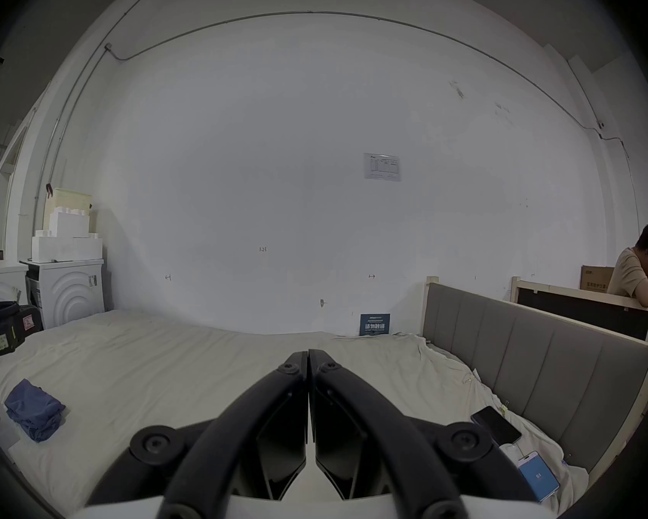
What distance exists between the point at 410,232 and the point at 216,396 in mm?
1214

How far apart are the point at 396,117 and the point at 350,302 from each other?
120.7 centimetres

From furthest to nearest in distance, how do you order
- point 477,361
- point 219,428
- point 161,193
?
point 161,193 > point 477,361 > point 219,428

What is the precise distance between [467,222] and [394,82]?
1102 millimetres

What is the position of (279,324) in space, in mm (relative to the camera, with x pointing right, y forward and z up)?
(-250, 1183, -366)

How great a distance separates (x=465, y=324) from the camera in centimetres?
73.2

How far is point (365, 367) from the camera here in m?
0.782

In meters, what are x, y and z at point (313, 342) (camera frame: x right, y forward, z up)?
(-0.049, 1.034, -0.414)

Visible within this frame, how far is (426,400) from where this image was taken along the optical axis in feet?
1.766

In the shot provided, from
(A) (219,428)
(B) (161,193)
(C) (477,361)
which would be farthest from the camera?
(B) (161,193)

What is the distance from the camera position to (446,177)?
1206 mm

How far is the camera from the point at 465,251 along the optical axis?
1.223 m

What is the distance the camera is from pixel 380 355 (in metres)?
0.888

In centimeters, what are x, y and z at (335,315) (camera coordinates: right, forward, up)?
(6.6, 119.9, -31.2)

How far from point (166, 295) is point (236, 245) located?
0.600 m

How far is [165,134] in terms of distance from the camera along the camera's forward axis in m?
1.111

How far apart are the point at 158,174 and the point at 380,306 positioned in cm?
167.7

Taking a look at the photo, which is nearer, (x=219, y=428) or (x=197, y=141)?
(x=219, y=428)

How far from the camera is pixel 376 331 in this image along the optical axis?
1210mm

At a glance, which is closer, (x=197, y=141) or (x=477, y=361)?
(x=477, y=361)

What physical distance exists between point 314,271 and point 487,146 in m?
1.583

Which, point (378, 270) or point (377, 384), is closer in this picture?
point (377, 384)

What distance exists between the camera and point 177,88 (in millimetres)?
1097
